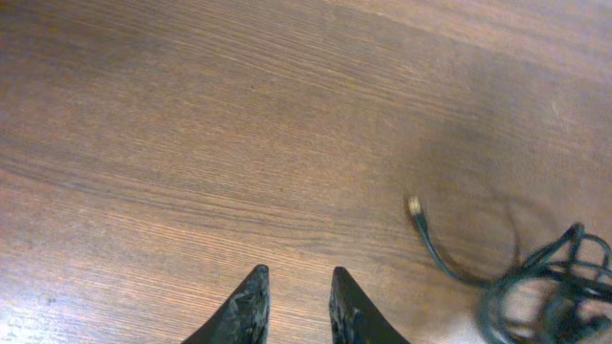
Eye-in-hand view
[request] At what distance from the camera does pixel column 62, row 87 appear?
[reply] Depth: 29.9 cm.
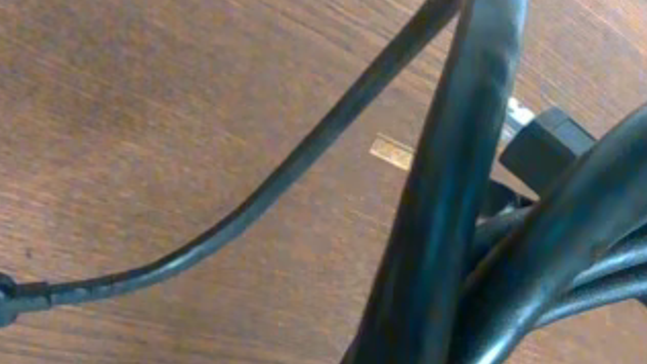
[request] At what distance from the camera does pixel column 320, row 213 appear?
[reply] Depth: 28.6 cm.
